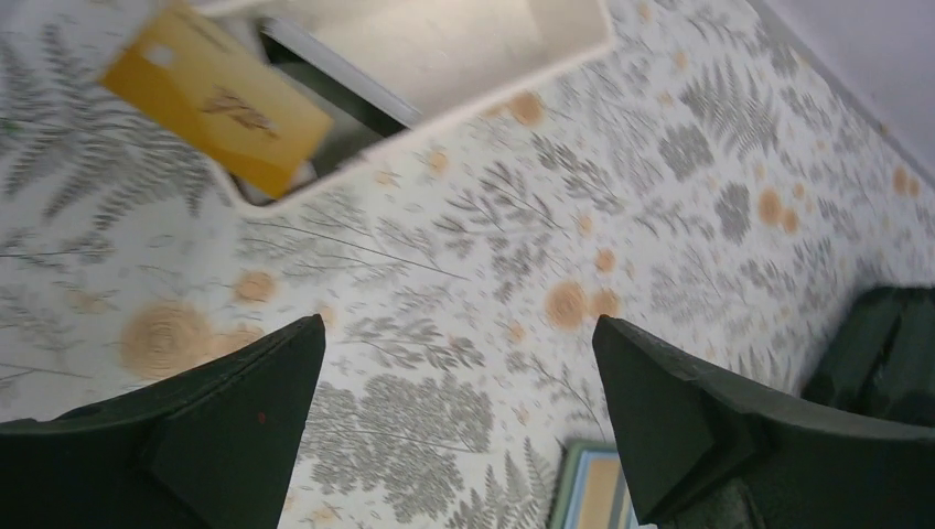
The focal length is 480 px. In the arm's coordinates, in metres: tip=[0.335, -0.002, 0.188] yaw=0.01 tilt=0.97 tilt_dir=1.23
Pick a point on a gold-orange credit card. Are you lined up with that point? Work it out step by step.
Gold-orange credit card: pixel (186, 74)
Spot straight below the gripper: (342, 299)
Gap right in the image ≈ -0.084 m
Gap up in the image ≈ 0.107 m
Image right, in the arm's axes = (cos(yaw), sin(yaw)) = (cos(0.01), sin(0.01)) = (1.000, 0.010)
Image up, in the arm's axes = (-sin(yaw), cos(yaw)) = (-0.010, 1.000)
Move = gap right × image right + gap up × image up = -0.084 × (1.000, 0.010) + 0.107 × (-0.010, 1.000) = (-0.085, 0.106) m
Goal = tip + move = (0.335, -0.002) + (-0.085, 0.106) = (0.250, 0.104) m
Distance to move = √((-0.085)² + 0.106²) = 0.136 m
Lined up (within 0.02 m)? 0.136 ≥ 0.02, so no
